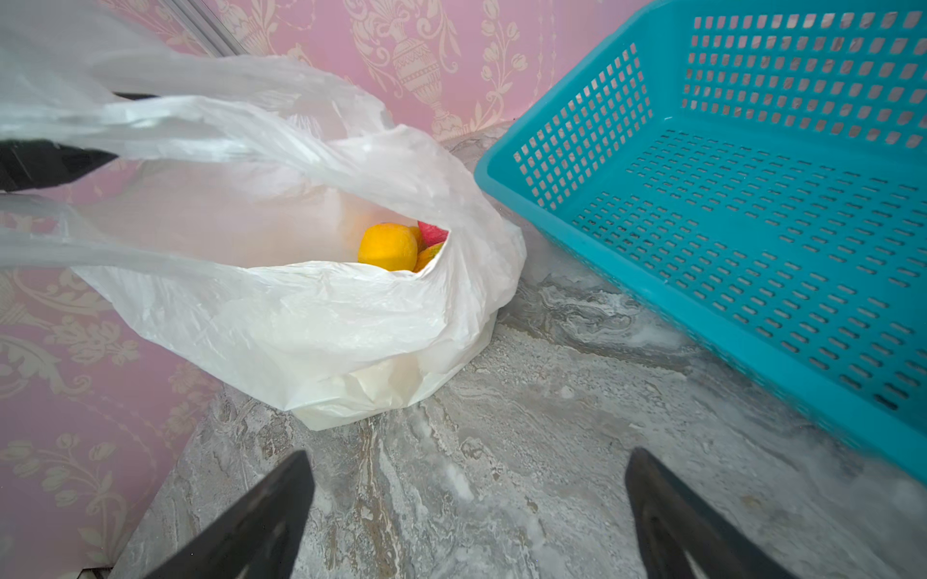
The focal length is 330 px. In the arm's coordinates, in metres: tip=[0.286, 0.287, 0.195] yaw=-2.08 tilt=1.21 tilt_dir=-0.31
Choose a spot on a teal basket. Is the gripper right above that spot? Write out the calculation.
Teal basket: at (716, 161)
Spot straight below the gripper: (590, 526)
Offset right in the picture ≈ 0.188 m
Offset up in the picture ≈ 0.261 m
Picture right, in the arm's axes = (cos(yaw), sin(yaw)) = (cos(-2.08), sin(-2.08)) = (-0.487, -0.873)
Picture up, in the arm's axes = (-sin(yaw), cos(yaw)) = (0.873, -0.487)
Move = offset right · picture right + offset up · picture up = 0.188 · (-0.487, -0.873) + 0.261 · (0.873, -0.487) = (0.136, -0.291) m
Target = tip + move = (0.286, 0.287) + (0.136, -0.291) = (0.422, -0.004) m
Length of the move = √(0.136² + (-0.291)²) = 0.321 m
Lined up (within 0.02 m)? 0.321 ≥ 0.02, so no
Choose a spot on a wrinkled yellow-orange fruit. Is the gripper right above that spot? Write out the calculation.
Wrinkled yellow-orange fruit: at (387, 250)
Spot straight below the gripper: (590, 526)
Offset right in the picture ≈ -0.123 m
Offset up in the picture ≈ 0.211 m
Picture right, in the arm's axes = (cos(yaw), sin(yaw)) = (cos(-2.08), sin(-2.08)) = (-0.487, -0.873)
Picture up, in the arm's axes = (-sin(yaw), cos(yaw)) = (0.873, -0.487)
Move = offset right · picture right + offset up · picture up = -0.123 · (-0.487, -0.873) + 0.211 · (0.873, -0.487) = (0.244, 0.005) m
Target = tip + move = (0.286, 0.287) + (0.244, 0.005) = (0.530, 0.292) m
Length of the move = √(0.244² + 0.005²) = 0.244 m
Lined up (within 0.02 m)? 0.244 ≥ 0.02, so no
